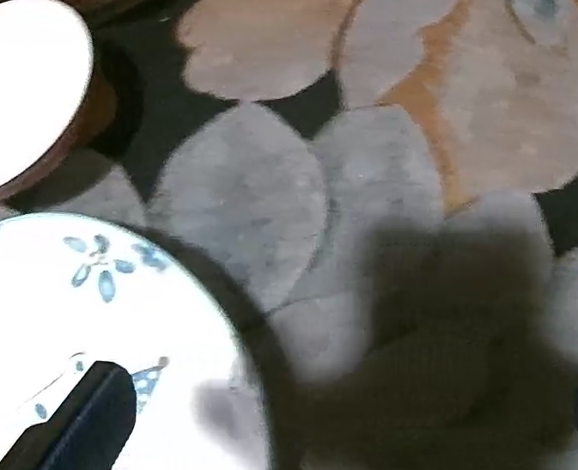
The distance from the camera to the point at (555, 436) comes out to two hundred ten millimetres.
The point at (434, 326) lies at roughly two hundred twenty-eight millimetres from the camera.
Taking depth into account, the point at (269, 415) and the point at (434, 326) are eighty-three millimetres apart.
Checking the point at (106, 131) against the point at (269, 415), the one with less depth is the point at (269, 415).
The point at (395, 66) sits two hundred sixty-eight millimetres from the camera.
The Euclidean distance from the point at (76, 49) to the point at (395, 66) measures one hundred sixty-three millimetres.
